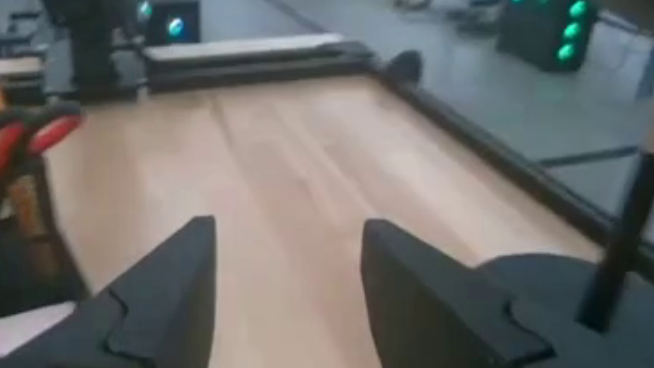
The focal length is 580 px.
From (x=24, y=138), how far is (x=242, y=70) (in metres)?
0.45

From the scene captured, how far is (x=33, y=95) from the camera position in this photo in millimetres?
670

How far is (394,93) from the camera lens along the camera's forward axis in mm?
794

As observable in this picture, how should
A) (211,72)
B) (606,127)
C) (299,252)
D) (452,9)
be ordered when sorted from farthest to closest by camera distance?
(452,9) > (606,127) > (211,72) > (299,252)

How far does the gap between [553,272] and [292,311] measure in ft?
0.61

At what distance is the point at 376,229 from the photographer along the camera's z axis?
108 millimetres

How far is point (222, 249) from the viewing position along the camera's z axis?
0.47m

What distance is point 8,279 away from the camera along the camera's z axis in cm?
37.3

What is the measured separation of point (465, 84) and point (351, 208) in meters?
2.83

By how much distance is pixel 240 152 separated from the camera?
2.008ft

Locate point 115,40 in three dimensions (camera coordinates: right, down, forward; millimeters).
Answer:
(-283, -192, 735)

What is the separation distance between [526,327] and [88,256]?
0.42 metres

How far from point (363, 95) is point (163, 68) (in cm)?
27.2

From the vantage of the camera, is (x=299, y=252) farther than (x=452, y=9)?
No

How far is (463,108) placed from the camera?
116.14 inches

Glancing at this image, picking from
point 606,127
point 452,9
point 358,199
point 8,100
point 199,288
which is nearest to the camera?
point 199,288

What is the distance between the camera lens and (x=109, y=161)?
575 mm

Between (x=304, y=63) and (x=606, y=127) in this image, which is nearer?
(x=304, y=63)

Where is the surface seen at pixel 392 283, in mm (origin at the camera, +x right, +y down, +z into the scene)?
(10, 16, 95)

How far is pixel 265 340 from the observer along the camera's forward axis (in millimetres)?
382

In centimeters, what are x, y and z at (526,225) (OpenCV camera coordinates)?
(16.9, 3.6, 53.5)

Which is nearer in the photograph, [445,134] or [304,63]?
[445,134]

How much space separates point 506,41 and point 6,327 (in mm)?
3685
